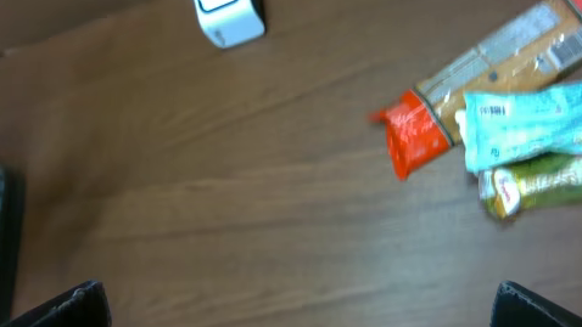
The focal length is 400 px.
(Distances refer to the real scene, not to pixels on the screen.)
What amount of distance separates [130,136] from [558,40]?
62.2cm

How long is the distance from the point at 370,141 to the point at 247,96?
205 mm

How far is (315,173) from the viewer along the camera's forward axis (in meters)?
0.52

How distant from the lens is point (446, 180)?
0.45 meters

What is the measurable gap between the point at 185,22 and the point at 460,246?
56.5 cm

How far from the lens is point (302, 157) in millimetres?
533

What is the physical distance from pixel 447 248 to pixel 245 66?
388 mm

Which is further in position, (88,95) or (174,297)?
(88,95)

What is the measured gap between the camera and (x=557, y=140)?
1.167 feet

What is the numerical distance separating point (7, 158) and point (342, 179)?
0.71 metres

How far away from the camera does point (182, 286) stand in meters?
0.56

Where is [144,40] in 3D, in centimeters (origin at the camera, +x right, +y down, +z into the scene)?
(-26.8, -22.5, 72.2)

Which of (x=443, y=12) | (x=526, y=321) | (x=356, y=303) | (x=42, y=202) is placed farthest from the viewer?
(x=42, y=202)

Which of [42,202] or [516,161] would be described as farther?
[42,202]

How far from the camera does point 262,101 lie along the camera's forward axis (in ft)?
1.91

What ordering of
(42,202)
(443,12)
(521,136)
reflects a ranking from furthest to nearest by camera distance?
1. (42,202)
2. (443,12)
3. (521,136)

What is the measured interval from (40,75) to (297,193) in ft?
2.15

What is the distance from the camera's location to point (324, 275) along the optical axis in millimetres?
483

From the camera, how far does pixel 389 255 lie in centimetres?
45.7

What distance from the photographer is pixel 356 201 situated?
1.605ft

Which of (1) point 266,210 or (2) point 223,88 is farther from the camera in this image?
(2) point 223,88

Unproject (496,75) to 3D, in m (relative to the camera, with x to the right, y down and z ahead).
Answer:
(0.224, -0.096, 0.423)

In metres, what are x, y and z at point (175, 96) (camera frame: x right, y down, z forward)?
(-0.190, -0.111, 0.655)
